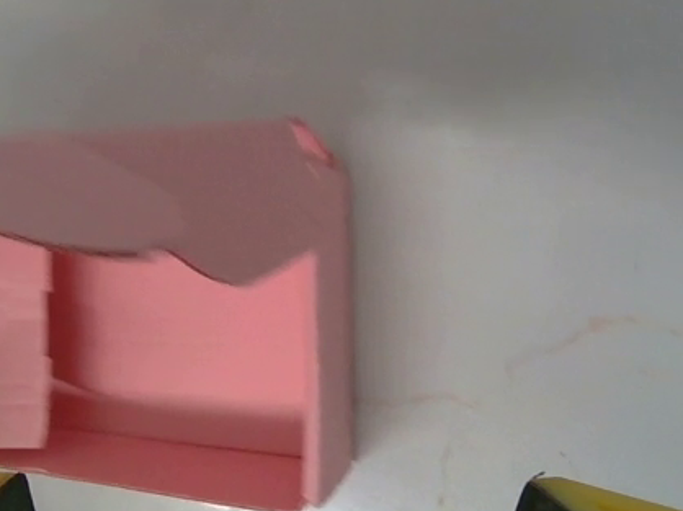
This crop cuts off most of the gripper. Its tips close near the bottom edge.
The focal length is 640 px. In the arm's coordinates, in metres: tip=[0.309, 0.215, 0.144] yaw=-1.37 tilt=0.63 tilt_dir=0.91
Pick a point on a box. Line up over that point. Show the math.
Box: pixel (187, 359)
Going straight down, the gripper lands at: (442, 379)
Offset right in the image ≈ -0.099 m
Offset up in the image ≈ 0.001 m
Image right, in the arm's axes = (cos(yaw), sin(yaw)) = (cos(-1.37), sin(-1.37)) = (0.199, -0.980)
Image up, in the arm's axes = (-sin(yaw), cos(yaw)) = (0.980, 0.199)
Move = offset right × image right + offset up × image up = -0.099 × (0.199, -0.980) + 0.001 × (0.980, 0.199) = (-0.019, 0.097) m
Target = tip + move = (0.309, 0.215) + (-0.019, 0.097) = (0.290, 0.312) m
Length of the move = √((-0.019)² + 0.097²) = 0.099 m
Lined up to begin with (within 0.02 m)? 0.099 ≥ 0.02, so no
